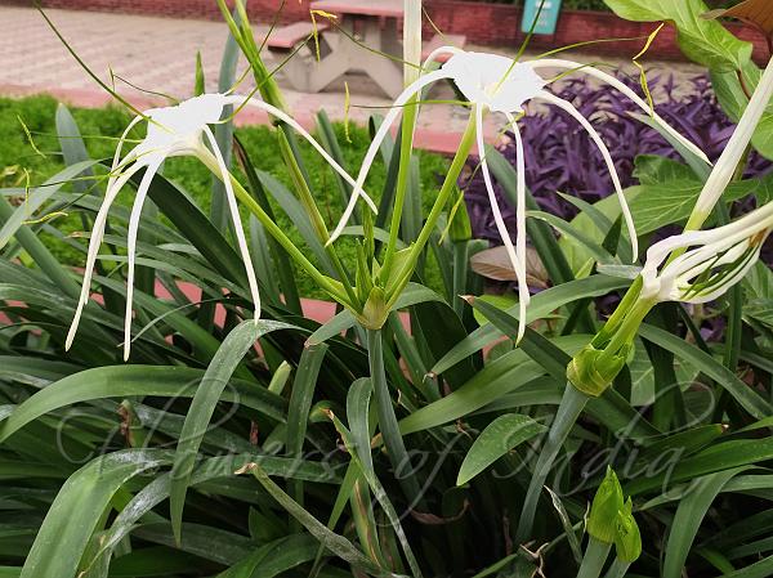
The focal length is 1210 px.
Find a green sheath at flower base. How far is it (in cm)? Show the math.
Pixel: (606, 509)
Endpoints: (601, 541), (612, 470)
Size in pixels = sqrt((612 - 601)^2 + (541 - 470)^2) = 72 px
Actual size: about 3.0 cm
Distance from the camera = focal length * actual size / size in pixels = 1210 * 3.0 / 72 = 50.4 cm
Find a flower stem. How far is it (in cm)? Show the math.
Pixel: (436, 209)
Endpoints: (391, 305), (474, 117)
Size in pixels = sqrt((474 - 391)^2 + (305 - 117)^2) = 206 px
Actual size: about 8.6 cm
Distance from the camera = focal length * actual size / size in pixels = 1210 * 8.6 / 206 = 50.5 cm
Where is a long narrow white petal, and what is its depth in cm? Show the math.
Pixel: (501, 227)
Endpoints: (476, 108), (522, 337)
Size in pixels = sqrt((522 - 476)^2 + (337 - 108)^2) = 234 px
Actual size: about 8.3 cm
Distance from the camera = focal length * actual size / size in pixels = 1210 * 8.3 / 234 = 42.9 cm
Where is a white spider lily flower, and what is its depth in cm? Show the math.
Pixel: (506, 101)
Endpoints: (396, 101), (705, 157)
Size in pixels = sqrt((705 - 396)^2 + (157 - 101)^2) = 314 px
Actual size: about 12.1 cm
Distance from the camera = focal length * actual size / size in pixels = 1210 * 12.1 / 314 = 46.6 cm
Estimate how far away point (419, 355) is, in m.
0.784
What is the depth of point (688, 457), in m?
0.690
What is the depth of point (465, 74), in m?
0.465
